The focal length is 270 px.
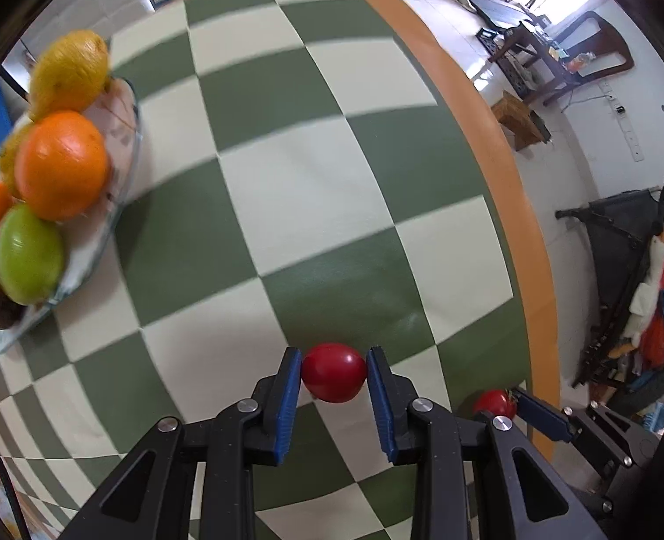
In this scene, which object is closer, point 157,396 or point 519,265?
point 157,396

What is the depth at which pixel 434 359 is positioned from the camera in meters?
0.161

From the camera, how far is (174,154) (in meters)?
0.140

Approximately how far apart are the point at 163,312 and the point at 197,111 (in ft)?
0.438

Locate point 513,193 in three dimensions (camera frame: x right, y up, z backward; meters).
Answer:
(0.145, 0.064, -0.174)

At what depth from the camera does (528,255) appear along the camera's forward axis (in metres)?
0.175

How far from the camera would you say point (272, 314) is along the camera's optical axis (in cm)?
14.7

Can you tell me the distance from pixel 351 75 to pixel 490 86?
1.533 meters

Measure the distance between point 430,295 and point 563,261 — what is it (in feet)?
4.987

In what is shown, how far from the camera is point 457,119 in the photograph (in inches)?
6.65

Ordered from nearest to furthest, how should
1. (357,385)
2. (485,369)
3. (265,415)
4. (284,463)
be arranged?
(265,415) → (357,385) → (284,463) → (485,369)

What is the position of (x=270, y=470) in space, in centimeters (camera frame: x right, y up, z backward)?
(-4.3, -13.6, -14.2)

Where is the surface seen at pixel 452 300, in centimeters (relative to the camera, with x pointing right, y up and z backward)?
(7.9, -1.9, -16.4)

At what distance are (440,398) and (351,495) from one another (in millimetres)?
102

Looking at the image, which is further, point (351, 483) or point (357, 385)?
point (351, 483)

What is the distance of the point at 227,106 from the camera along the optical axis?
14.6 cm

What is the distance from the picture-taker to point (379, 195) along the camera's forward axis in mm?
158

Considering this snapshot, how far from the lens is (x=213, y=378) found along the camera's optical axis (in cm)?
14.0

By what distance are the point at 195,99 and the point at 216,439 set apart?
0.197 m

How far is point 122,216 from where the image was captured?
0.438ft

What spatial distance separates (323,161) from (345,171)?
0.015 meters

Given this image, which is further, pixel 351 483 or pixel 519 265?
pixel 519 265

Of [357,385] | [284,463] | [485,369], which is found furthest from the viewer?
[485,369]
